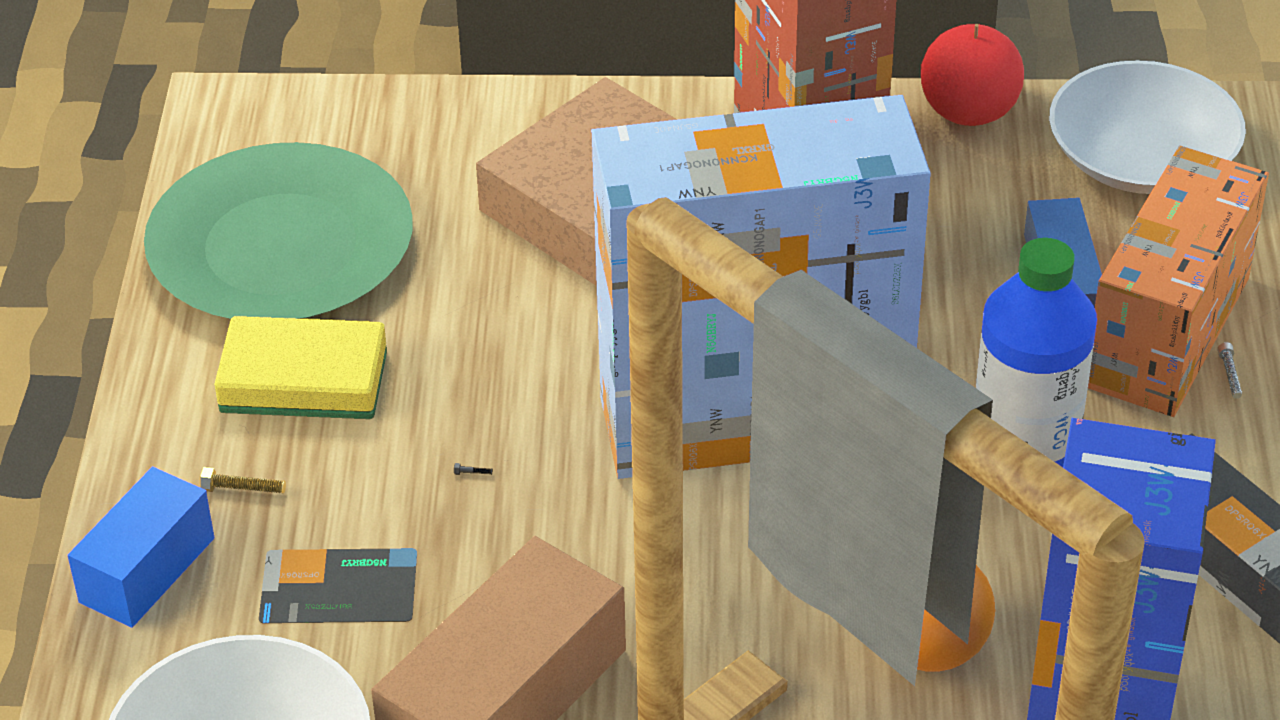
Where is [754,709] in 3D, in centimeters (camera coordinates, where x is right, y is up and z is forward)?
(6.1, -18.8, 149.7)

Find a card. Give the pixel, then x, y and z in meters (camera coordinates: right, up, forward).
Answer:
(338, 585), at (-0.170, -0.127, 1.573)

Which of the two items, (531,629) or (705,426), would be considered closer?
(531,629)

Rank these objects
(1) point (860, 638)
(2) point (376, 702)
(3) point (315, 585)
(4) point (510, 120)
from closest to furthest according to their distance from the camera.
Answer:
(1) point (860, 638)
(2) point (376, 702)
(3) point (315, 585)
(4) point (510, 120)

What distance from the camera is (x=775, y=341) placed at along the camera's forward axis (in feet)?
3.815

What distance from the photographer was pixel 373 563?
5.197 feet

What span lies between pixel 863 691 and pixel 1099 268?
0.346 m

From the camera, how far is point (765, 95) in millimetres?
1785

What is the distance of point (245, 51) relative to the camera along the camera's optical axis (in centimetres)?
330.7

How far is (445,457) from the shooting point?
5.392 feet

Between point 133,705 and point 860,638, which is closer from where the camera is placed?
point 860,638

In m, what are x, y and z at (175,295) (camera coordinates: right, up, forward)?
(-0.287, 0.040, 1.722)

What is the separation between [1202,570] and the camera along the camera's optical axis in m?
1.564

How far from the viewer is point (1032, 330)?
1.547 m

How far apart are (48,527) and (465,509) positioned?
1.257 meters

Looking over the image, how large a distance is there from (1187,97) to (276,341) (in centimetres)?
62.4

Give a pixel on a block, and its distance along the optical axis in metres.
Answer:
(141, 546), 1.543 metres

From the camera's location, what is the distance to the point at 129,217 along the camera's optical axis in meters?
3.099

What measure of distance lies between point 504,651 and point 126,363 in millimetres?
371
